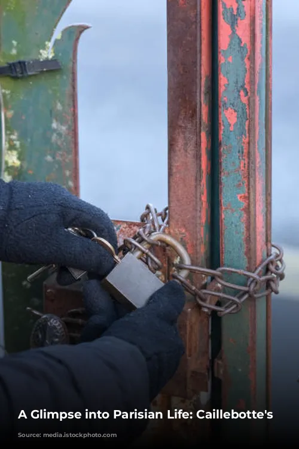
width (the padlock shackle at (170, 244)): 5 cm
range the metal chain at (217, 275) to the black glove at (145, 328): 16 cm
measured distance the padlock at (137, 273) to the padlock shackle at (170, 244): 9 cm
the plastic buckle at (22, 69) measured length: 4 cm
